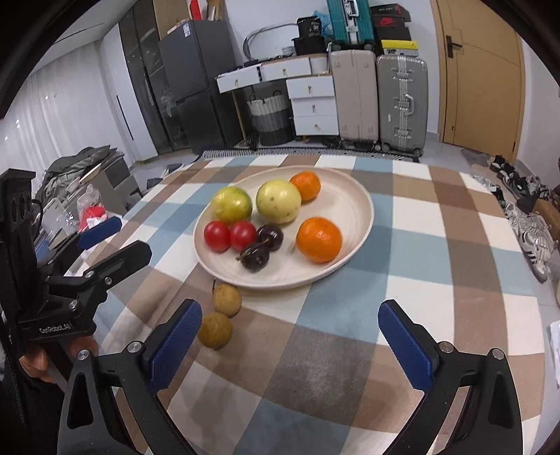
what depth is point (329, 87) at 55 in
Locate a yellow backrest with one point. Not in the image
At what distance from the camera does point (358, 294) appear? 7 in
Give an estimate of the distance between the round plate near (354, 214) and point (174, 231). 11 in
